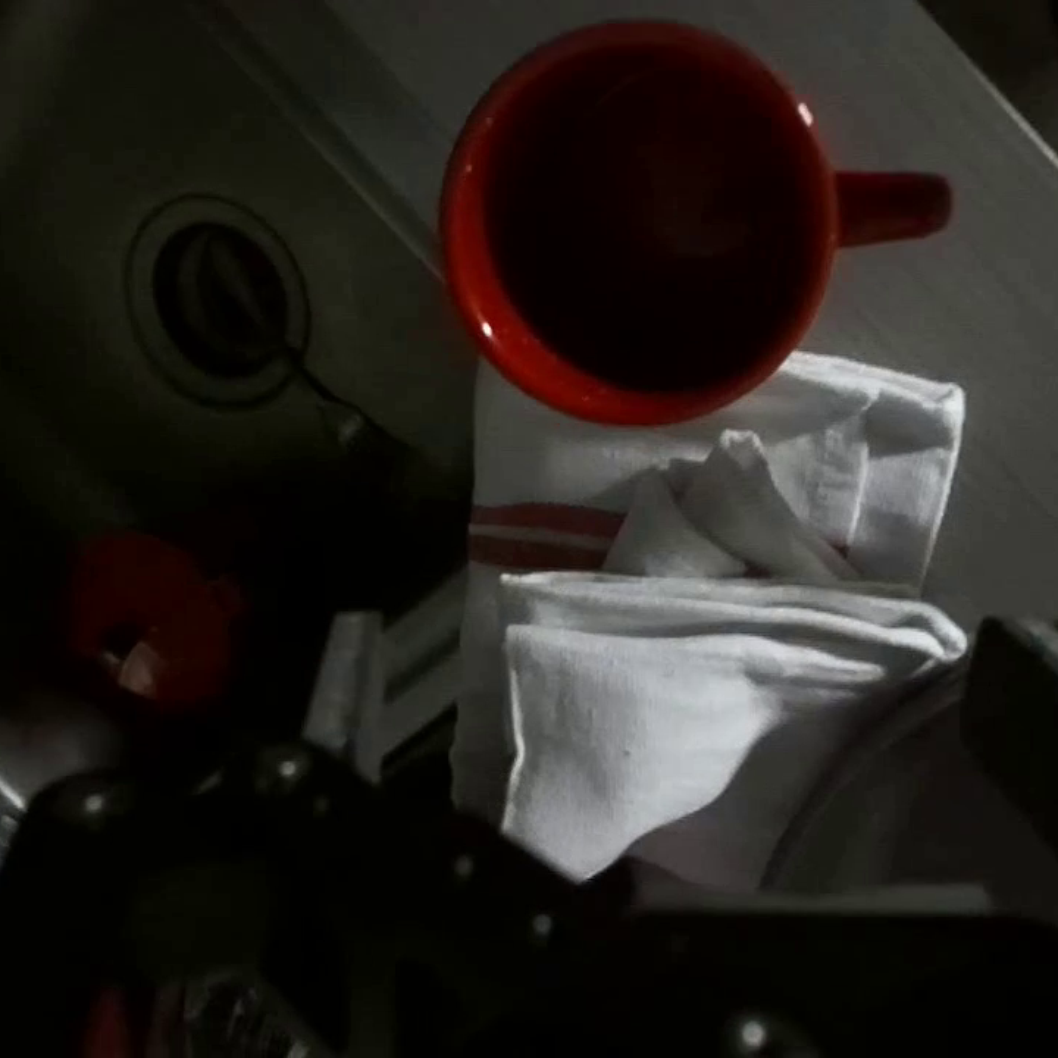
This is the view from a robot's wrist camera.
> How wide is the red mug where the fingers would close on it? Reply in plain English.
9.4cm, roughly.
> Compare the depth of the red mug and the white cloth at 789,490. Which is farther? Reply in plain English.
I'd go with the white cloth.
